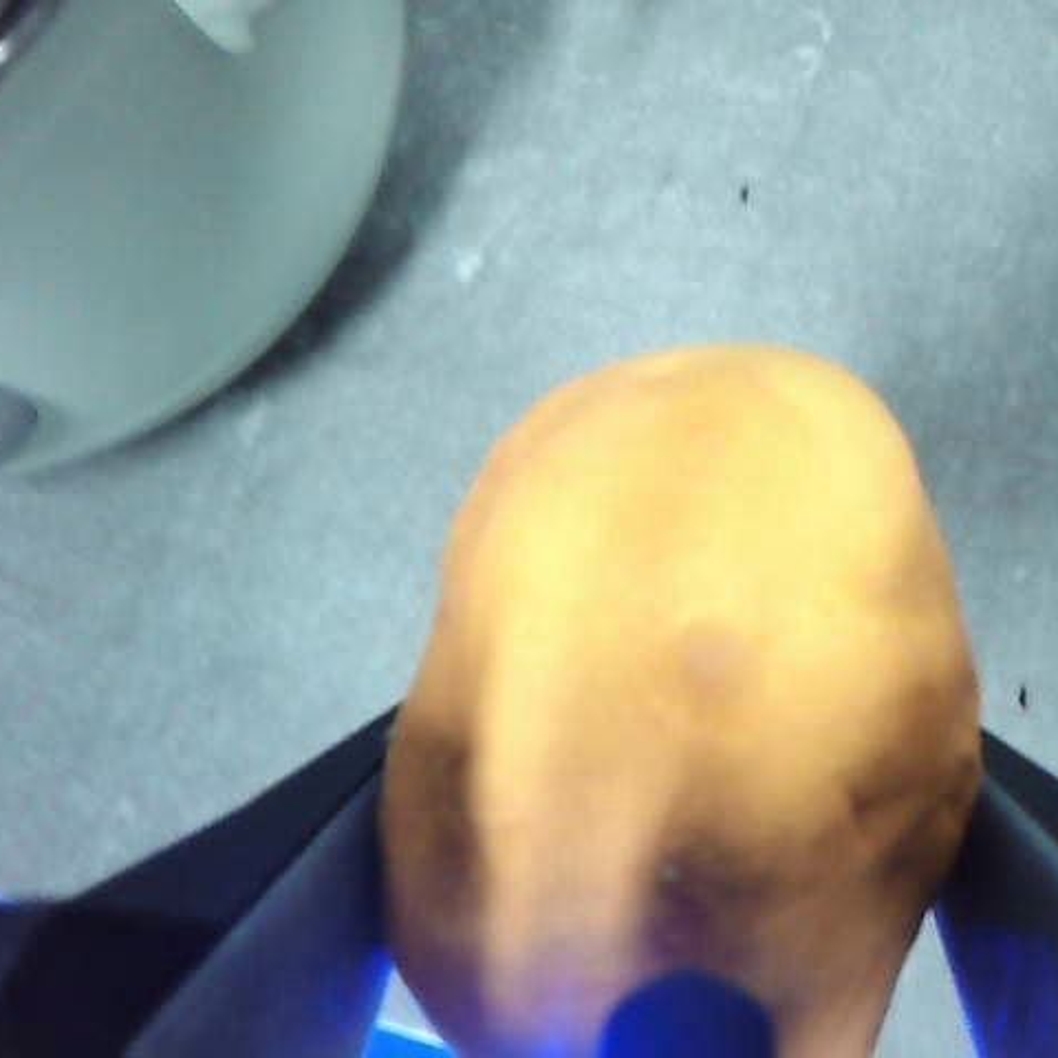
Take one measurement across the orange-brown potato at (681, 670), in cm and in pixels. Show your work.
Actual size ≈ 5.8 cm
Endpoints: (677, 967), (686, 350)
Apparent size = √((686 - 677)² + (967 - 350)²) = 617 px
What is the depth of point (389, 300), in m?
0.310
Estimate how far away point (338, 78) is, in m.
0.253
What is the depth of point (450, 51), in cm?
32.1
